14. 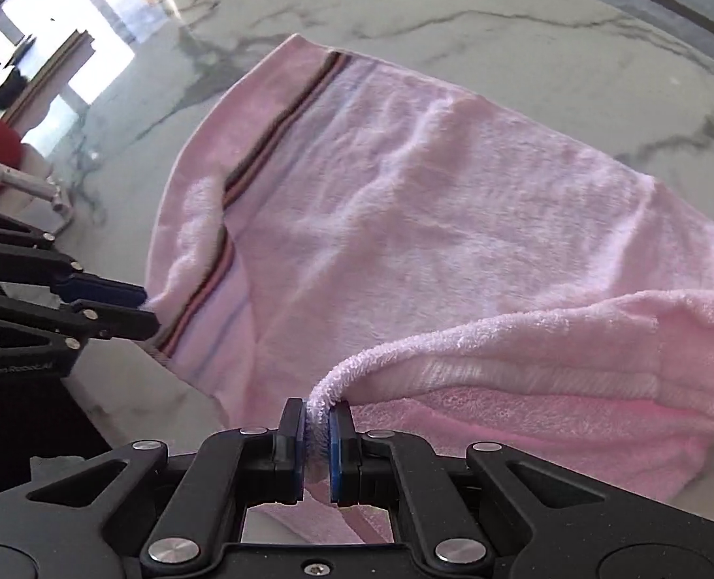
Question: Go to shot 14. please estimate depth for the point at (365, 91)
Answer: 37 cm

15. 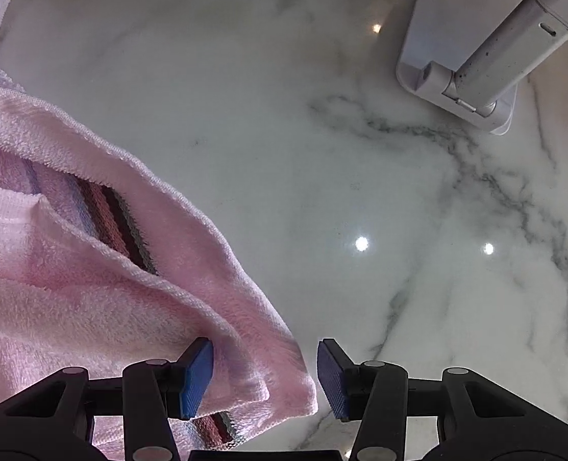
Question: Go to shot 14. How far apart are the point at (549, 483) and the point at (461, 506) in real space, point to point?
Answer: 2 cm

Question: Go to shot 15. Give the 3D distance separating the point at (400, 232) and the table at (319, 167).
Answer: 5 cm

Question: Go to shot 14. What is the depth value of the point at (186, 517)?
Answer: 6 cm

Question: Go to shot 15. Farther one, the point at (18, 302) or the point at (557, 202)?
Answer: the point at (557, 202)

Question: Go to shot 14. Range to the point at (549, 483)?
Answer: 8 cm

